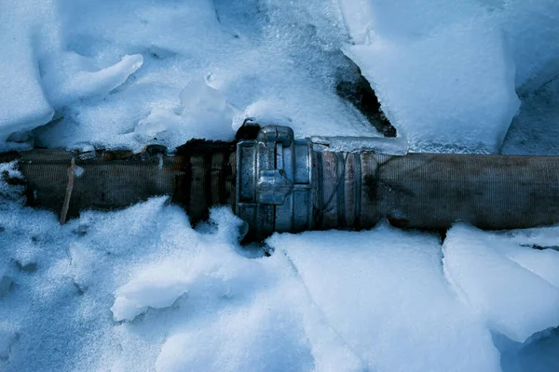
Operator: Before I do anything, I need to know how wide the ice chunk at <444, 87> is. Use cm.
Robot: About 25.3 cm
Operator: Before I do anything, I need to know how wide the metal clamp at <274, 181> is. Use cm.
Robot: About 9.1 cm
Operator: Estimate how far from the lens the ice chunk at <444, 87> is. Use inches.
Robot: About 42.8 in
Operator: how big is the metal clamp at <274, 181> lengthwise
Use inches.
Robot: About 5.1 in
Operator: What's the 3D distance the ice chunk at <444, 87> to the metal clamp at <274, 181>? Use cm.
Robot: About 32.2 cm
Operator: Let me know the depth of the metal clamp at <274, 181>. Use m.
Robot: About 0.917 m
